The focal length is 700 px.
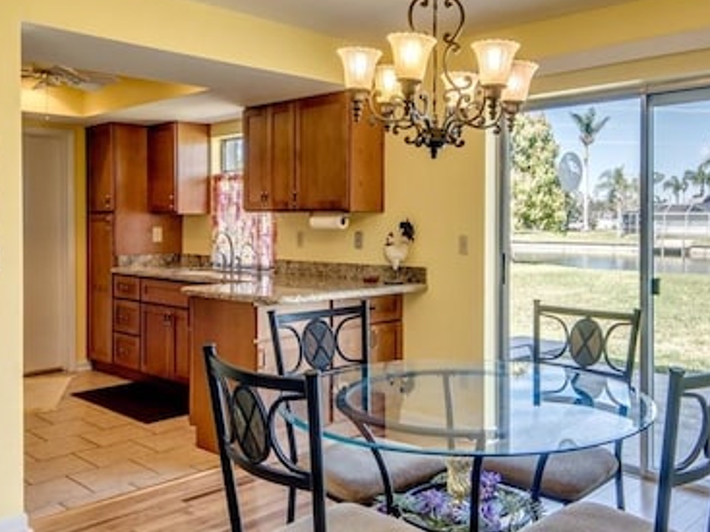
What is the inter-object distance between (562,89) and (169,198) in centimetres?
363

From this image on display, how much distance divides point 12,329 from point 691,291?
309 cm

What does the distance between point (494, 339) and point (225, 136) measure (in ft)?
10.3

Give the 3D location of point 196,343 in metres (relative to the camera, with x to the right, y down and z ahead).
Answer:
(-0.93, 0.45, 4.29)

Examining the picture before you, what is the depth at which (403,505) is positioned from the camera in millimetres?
2725

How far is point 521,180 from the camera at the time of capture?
4.03 meters

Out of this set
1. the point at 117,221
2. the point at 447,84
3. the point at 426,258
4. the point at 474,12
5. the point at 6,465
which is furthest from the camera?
the point at 117,221

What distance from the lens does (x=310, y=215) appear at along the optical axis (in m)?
5.13

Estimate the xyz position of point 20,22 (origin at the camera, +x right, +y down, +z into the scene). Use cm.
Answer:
(-139, -102, 301)

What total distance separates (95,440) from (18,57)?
2.39m

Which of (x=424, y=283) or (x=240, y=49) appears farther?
(x=424, y=283)

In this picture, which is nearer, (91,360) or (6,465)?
(6,465)

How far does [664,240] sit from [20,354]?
3.01 m

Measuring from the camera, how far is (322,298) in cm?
394

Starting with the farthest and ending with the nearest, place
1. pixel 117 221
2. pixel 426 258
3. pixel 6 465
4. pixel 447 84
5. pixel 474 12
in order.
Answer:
1. pixel 117 221
2. pixel 426 258
3. pixel 474 12
4. pixel 6 465
5. pixel 447 84

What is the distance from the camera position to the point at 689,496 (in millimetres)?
3323

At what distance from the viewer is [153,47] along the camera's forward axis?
340cm

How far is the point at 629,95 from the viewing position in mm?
3494

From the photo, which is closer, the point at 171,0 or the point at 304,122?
the point at 171,0

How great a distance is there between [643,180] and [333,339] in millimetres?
1756

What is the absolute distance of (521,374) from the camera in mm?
2967

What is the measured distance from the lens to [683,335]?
3422mm

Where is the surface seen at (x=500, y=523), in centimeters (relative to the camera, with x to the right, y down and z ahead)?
(54, 94, 261)
